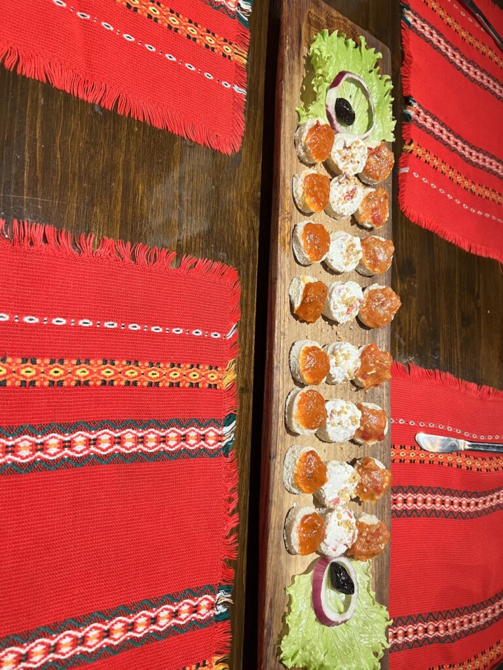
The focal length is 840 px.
Estimate the distance between the camera and the red onion ring seen at (320,589). Give it in inches.
approx. 30.4 in
please estimate depth for the green lettuce leaf seen at (355,63)
Give it in inches.
approx. 34.6 in
Let me know the depth of the point at (161,370). Give it in inches.
approx. 29.2 in
Measure the point at (164,262) to the red onion ring seen at (320,589), straight line. Give it in inches.
approx. 13.1 in
Which is closest to the camera between the point at (164,262) and the point at (401,70)?
the point at (164,262)
